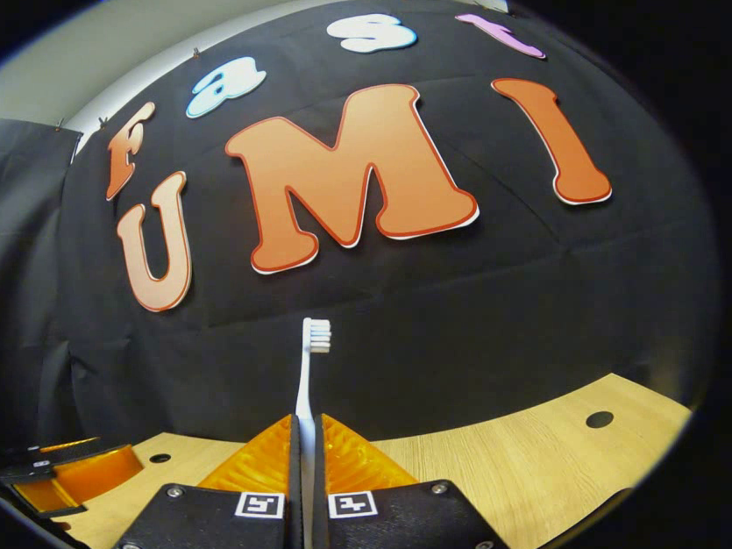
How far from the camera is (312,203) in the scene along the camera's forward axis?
0.392 metres

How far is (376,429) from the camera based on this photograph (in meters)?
0.403

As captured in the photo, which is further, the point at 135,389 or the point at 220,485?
the point at 135,389

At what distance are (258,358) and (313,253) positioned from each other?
224 millimetres

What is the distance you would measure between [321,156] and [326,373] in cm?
37.8

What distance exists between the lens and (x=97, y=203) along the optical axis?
0.493 metres

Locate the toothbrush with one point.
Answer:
(309, 382)

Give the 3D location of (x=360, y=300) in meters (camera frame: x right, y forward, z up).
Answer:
(-0.007, 0.393, -0.041)

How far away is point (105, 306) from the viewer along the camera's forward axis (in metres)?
0.485

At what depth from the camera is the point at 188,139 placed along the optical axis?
43.8 centimetres

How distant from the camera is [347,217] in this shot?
38.6 centimetres

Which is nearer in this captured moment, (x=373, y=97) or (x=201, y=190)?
(x=373, y=97)

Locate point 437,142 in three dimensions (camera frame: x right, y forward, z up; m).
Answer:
(0.116, 0.361, 0.217)

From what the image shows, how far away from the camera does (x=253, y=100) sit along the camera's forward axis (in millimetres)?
411

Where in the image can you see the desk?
[527,488]

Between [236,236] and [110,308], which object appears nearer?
[236,236]

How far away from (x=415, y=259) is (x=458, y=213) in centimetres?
9.4

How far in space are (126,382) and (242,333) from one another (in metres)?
0.468

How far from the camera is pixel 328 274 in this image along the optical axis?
1.305 ft
